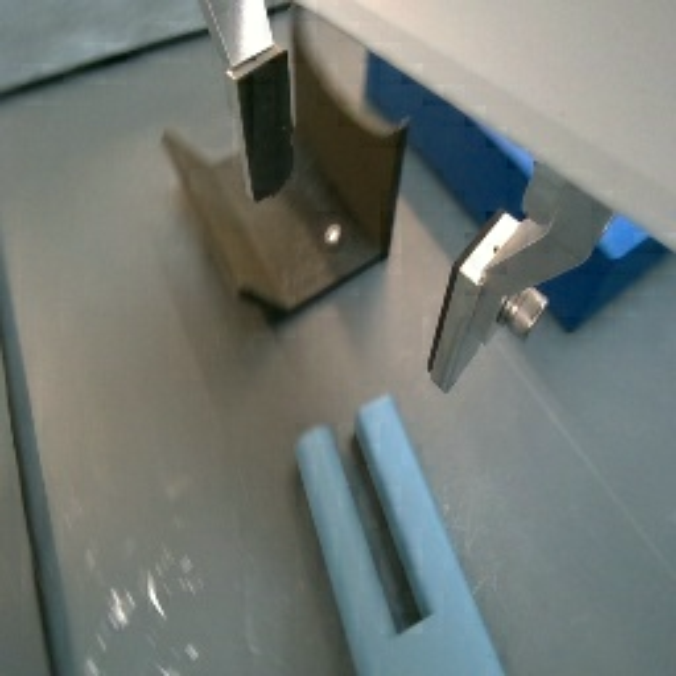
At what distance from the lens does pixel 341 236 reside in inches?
10.71

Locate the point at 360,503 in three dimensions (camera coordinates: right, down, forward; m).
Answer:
(0.015, 0.061, 0.202)

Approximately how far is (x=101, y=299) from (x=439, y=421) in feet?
0.690

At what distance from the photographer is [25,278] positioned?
0.854ft

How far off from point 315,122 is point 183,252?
114 millimetres

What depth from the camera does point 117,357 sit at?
23.6 centimetres

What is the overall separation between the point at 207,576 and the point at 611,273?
0.237m

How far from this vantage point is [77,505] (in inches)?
7.82

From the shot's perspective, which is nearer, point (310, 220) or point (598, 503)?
point (598, 503)

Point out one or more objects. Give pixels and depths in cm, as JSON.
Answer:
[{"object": "dark fixture", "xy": [291, 212], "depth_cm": 28.2}]

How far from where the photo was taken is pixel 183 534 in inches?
7.64

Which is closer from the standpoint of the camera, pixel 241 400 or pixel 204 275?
pixel 241 400

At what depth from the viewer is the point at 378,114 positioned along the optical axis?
0.348 metres

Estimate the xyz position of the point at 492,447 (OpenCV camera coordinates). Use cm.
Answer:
(8.6, 4.4, 21.7)

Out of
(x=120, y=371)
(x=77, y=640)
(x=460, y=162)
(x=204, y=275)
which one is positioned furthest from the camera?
(x=460, y=162)

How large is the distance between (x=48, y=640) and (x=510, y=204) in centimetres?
29.6

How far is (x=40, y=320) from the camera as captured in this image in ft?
0.807

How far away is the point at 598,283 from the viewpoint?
0.737ft
